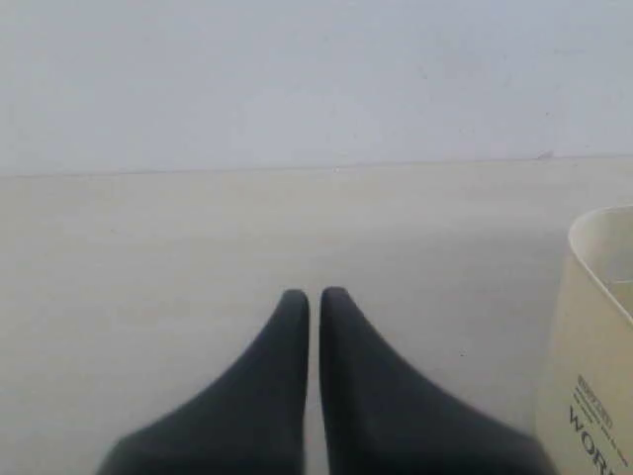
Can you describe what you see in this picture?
Two dark gripper fingers point over a mostly bare, pale surface with a whitish wall behind it, and a cream container with dark lettering is partly visible at the right edge.
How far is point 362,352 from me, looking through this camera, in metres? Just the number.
0.086
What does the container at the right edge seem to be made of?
It looks like it's made of smooth plastic, though it could be painted metal.
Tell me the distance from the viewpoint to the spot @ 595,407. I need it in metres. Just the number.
0.234
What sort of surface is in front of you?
A plain, pale, flat surface
